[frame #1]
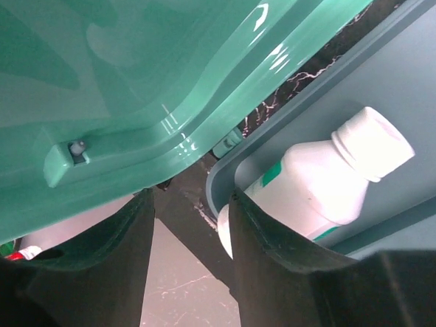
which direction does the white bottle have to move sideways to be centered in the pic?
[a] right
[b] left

[b]

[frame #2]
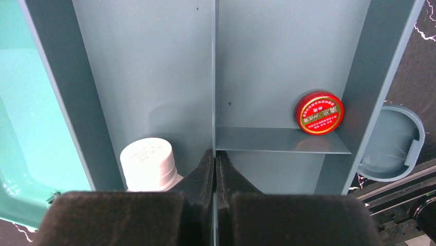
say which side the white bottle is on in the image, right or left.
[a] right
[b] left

[b]

